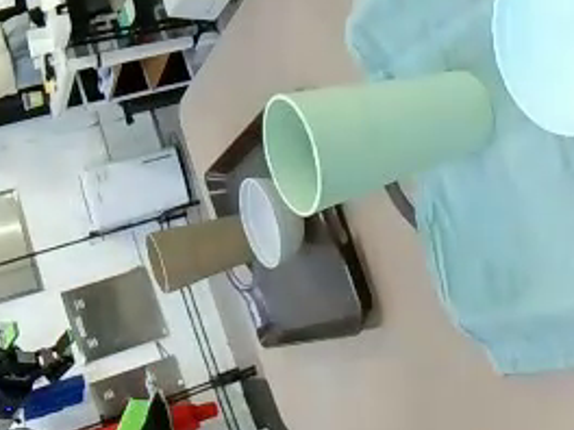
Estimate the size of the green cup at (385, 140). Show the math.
Physical span ≈ 17.5 cm
Edge pixels: (265, 159), (493, 125)
Span in pixels = √((493 − 265)² + (159 − 125)²) = 231 px
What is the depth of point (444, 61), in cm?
62.7
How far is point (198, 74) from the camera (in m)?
1.170
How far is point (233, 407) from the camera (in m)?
5.058
